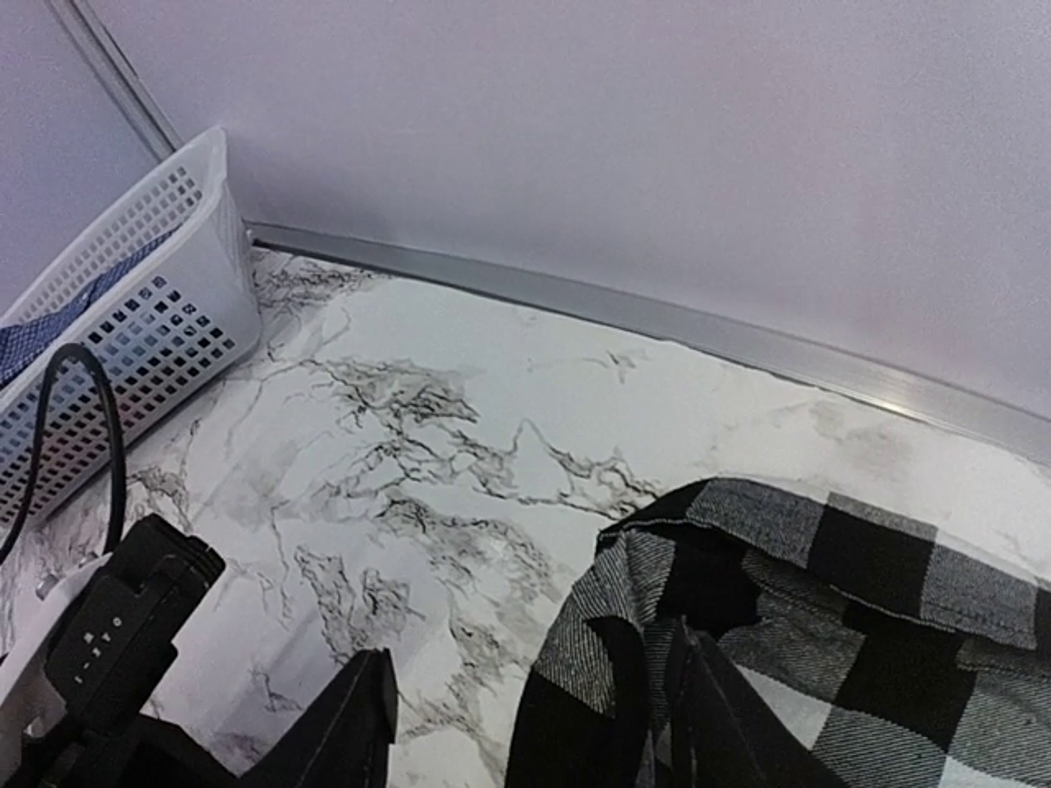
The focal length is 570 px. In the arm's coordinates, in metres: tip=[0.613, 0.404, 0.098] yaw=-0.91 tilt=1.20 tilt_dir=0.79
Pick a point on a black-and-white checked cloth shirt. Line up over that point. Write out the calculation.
Black-and-white checked cloth shirt: pixel (757, 632)
Where the gripper would land: (558, 698)
Offset right in the picture ~ 0.050 m
Offset up in the picture ~ 0.017 m
Picture right, in the arm's axes = (cos(yaw), sin(yaw)) = (cos(-0.91), sin(-0.91)) = (0.614, -0.790)
Picture up, in the arm's axes = (-sin(yaw), cos(yaw)) = (0.790, 0.614)
Move = offset right * picture right + offset up * picture up = 0.050 * (0.614, -0.790) + 0.017 * (0.790, 0.614) = (0.044, -0.029) m
Goal = tip + move = (0.613, 0.404) + (0.044, -0.029) = (0.657, 0.375) m
Distance to move = sqrt(0.044**2 + (-0.029)**2) = 0.053 m
Already lined up (within 0.02 m)? 0.053 >= 0.02, so no
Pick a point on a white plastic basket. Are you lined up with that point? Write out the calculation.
White plastic basket: pixel (176, 320)
Where the gripper would land: (558, 698)
Offset right in the picture ~ -0.212 m
Offset up in the picture ~ 0.199 m
Picture right, in the arm's axes = (cos(yaw), sin(yaw)) = (cos(-0.91), sin(-0.91)) = (0.614, -0.790)
Picture up, in the arm's axes = (-sin(yaw), cos(yaw)) = (0.790, 0.614)
Move = offset right * picture right + offset up * picture up = -0.212 * (0.614, -0.790) + 0.199 * (0.790, 0.614) = (0.027, 0.290) m
Goal = tip + move = (0.613, 0.404) + (0.027, 0.290) = (0.640, 0.694) m
Distance to move = sqrt(0.027**2 + 0.290**2) = 0.291 m
Lined up (within 0.02 m)? 0.291 >= 0.02, so no
